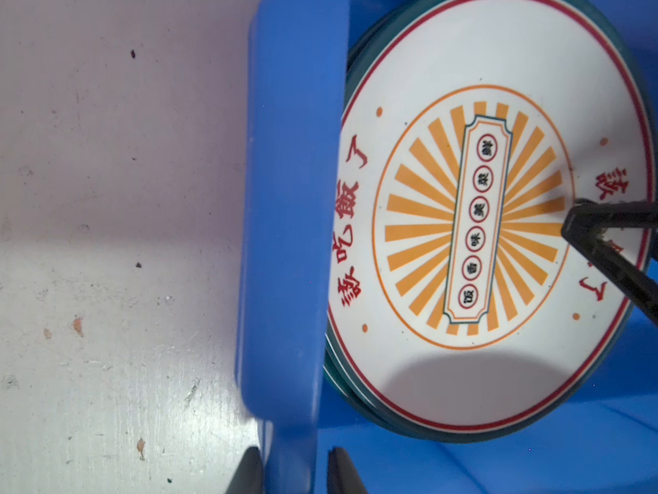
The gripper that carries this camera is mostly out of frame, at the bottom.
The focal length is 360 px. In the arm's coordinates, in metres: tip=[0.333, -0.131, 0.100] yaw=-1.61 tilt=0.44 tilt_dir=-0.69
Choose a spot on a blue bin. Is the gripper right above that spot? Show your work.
Blue bin: at (652, 479)
Where the gripper would land: (293, 473)
Error right in the image: about 0.194 m
Error up in the image: about -0.058 m
Image right, in the arm's axes = (cos(yaw), sin(yaw)) = (cos(-1.61), sin(-1.61)) = (-0.039, -0.999)
Image up, in the arm's axes = (-sin(yaw), cos(yaw)) = (0.999, -0.039)
Move = error right * image right + error up * image up = 0.194 * (-0.039, -0.999) + (-0.058) * (0.999, -0.039) = (-0.066, -0.192) m
Goal = tip + move = (0.333, -0.131) + (-0.066, -0.192) = (0.267, -0.323) m
Length of the move = sqrt((-0.066)^2 + (-0.192)^2) = 0.203 m
Lined up (within 0.02 m)? 0.203 >= 0.02, so no
